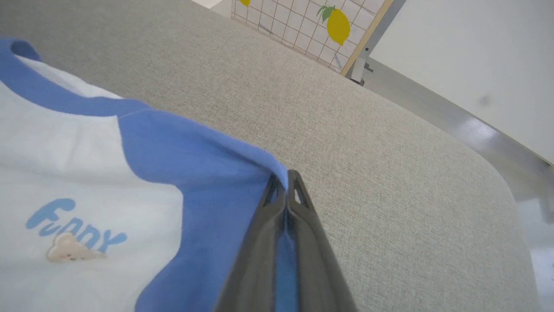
pixel [38, 126] further than 0.056 meters from cam
Reply YES or NO. YES
Quick one: depth of pixel [182, 185]? Reply in plain English. 0.142 meters from the camera.
the camera and pixel [173, 60] more than 0.31 meters apart? Reply YES or NO. NO
Which of these two is further from the camera: pixel [140, 168], pixel [151, 49]? Reply in plain English. I'd go with pixel [151, 49].
